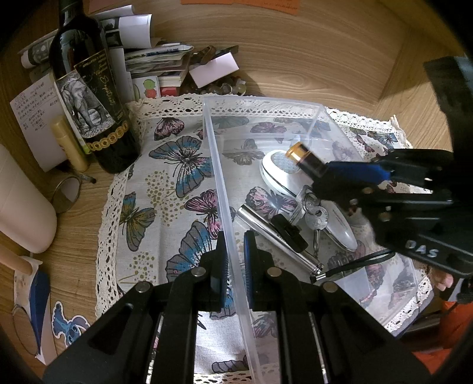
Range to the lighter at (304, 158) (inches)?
5.5

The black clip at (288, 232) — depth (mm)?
162

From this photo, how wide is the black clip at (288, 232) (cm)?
1.8

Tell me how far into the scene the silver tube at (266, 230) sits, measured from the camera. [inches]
6.7

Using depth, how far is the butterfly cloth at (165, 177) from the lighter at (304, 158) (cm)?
15.6

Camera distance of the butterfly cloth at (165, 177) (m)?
0.207

